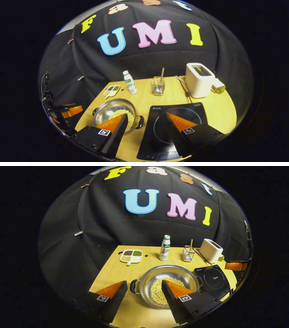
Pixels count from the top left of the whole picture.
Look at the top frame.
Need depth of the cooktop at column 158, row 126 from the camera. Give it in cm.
25.1 cm

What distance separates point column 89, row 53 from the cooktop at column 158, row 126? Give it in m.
1.053 m

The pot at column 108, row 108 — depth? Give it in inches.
16.0 in

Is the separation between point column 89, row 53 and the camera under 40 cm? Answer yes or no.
No

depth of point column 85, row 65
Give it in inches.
28.8 in

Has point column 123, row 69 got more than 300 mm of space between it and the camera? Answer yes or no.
Yes

